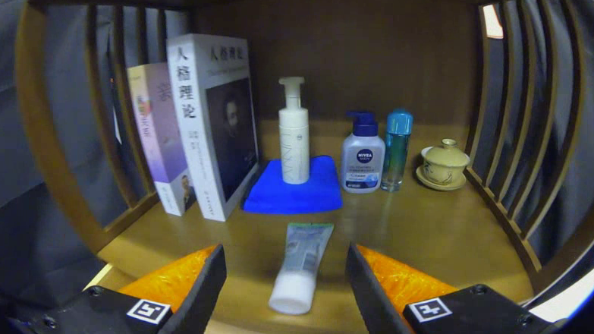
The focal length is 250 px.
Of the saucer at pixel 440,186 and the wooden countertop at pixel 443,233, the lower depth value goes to the wooden countertop.
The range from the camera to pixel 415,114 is sixteen inches.
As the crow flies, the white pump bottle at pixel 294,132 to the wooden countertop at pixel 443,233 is ten inches.
